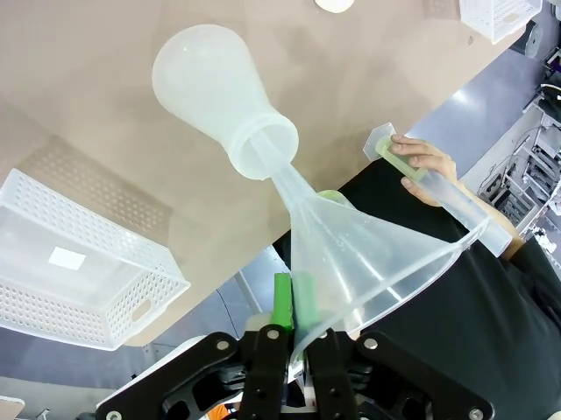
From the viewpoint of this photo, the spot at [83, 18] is 20.4 cm away.
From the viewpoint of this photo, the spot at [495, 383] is 36.7 cm away.
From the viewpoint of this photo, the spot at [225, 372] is 9.2 cm away.
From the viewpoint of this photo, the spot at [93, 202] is 34.1 cm away.
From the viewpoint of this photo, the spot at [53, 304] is 39.3 cm away.
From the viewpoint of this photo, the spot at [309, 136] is 44.7 cm away.
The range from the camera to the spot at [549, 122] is 335.1 cm.
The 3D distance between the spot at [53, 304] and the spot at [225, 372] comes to 46.7 cm.
